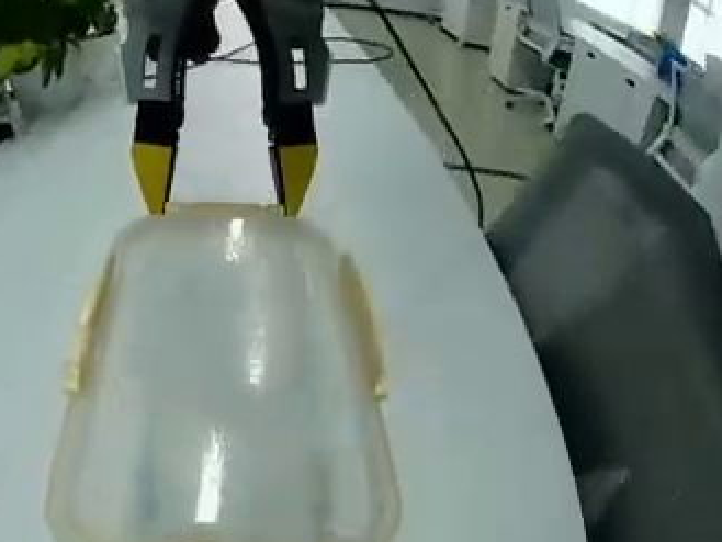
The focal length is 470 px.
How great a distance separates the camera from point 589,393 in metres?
0.379

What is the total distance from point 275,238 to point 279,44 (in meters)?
0.097

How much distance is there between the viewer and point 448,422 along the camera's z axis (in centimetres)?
30.5

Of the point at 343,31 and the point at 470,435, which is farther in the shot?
the point at 343,31

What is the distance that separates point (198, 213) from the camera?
0.705 ft

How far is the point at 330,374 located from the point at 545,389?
23.4 cm

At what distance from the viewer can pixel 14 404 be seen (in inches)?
9.74

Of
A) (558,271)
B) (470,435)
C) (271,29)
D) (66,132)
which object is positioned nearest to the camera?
(271,29)

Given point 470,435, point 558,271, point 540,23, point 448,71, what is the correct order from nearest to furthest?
point 470,435
point 558,271
point 540,23
point 448,71

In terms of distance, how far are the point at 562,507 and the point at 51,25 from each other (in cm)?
81.8

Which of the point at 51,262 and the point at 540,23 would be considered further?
the point at 540,23

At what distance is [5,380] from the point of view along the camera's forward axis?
0.850 ft

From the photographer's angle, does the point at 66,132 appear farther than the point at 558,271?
Yes

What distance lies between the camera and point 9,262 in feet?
1.145

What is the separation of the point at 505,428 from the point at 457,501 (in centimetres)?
7.0

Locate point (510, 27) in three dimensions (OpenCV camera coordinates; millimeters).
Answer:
(1200, -1778, 2941)

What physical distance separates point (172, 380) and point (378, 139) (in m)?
0.497

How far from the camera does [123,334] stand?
0.545 ft

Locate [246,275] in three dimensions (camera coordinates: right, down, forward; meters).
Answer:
(-0.050, 0.002, 0.199)

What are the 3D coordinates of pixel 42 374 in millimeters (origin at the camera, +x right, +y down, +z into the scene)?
(-227, 69, 271)

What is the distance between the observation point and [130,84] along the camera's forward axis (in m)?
0.191

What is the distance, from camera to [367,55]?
0.905 metres

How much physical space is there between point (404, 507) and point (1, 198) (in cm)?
53.5
